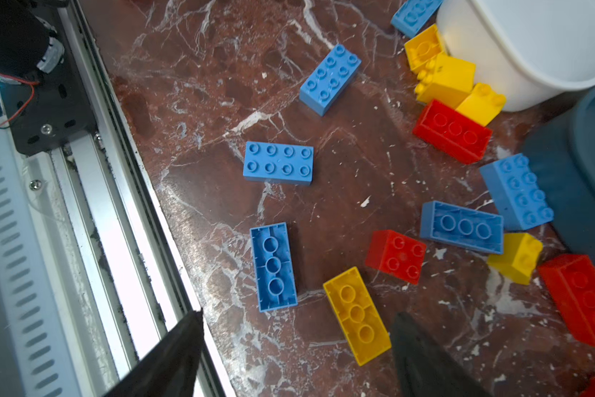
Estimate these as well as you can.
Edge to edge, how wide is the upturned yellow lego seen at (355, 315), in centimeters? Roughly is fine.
3 cm
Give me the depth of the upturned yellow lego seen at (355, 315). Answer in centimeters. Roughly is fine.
20 cm
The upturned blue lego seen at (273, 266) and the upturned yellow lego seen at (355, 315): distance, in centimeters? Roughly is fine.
8 cm
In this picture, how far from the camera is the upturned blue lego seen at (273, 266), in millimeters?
211 mm
